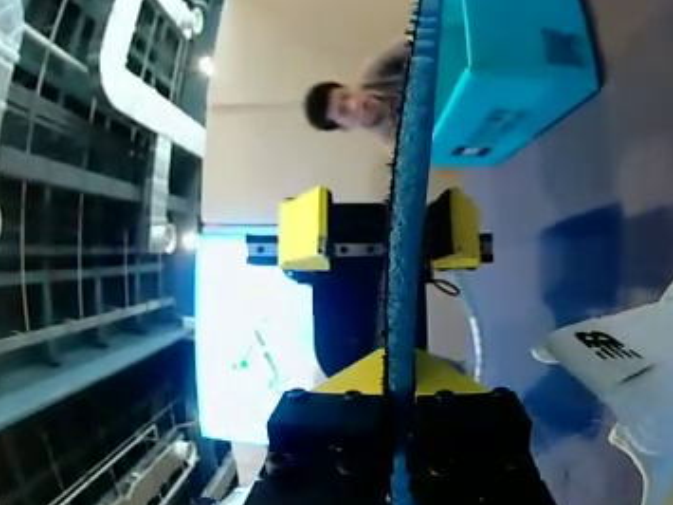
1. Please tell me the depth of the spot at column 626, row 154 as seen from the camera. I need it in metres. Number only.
0.278
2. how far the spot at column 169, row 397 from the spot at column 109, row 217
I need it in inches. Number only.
128.8
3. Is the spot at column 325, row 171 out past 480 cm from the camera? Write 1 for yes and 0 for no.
0
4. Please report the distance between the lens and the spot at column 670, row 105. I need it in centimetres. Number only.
20.9
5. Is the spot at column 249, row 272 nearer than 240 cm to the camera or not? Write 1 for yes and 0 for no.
1
